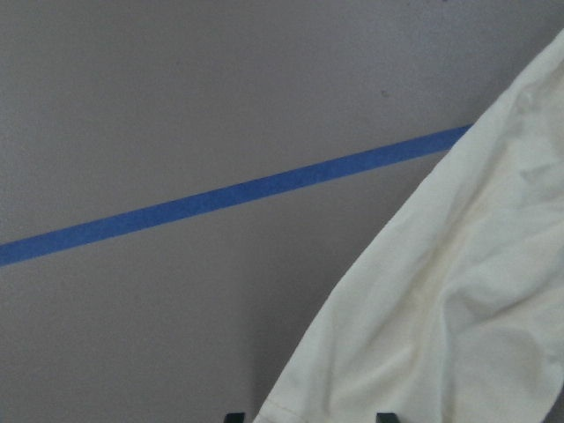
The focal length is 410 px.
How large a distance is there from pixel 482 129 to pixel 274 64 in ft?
0.353

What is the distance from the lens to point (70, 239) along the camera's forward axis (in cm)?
18.6

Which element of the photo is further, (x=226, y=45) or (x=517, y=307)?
(x=226, y=45)

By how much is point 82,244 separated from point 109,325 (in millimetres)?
39

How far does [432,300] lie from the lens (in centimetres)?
17.2

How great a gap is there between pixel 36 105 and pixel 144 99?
5.4cm

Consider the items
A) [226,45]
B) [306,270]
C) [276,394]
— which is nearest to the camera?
[276,394]

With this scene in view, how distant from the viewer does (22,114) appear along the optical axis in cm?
20.4

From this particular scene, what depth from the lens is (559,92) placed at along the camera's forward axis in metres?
0.204

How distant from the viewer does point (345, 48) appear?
217 millimetres

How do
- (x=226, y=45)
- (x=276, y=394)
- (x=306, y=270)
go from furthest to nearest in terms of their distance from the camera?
(x=226, y=45) > (x=306, y=270) > (x=276, y=394)

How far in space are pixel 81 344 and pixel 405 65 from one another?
20.4 cm

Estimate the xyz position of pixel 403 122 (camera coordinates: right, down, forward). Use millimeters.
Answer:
(60, -46, 205)

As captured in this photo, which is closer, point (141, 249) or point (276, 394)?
point (276, 394)

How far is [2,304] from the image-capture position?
0.178 m

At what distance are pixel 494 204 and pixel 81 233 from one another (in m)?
0.188

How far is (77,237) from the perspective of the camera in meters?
0.187

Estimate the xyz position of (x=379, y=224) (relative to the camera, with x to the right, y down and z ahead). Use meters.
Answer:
(0.045, 0.005, 0.190)

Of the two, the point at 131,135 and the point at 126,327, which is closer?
the point at 126,327

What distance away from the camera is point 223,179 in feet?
0.641

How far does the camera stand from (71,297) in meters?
0.179

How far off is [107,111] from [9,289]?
9.4 cm

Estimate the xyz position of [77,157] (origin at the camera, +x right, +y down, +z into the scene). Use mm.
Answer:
(-99, -27, 198)
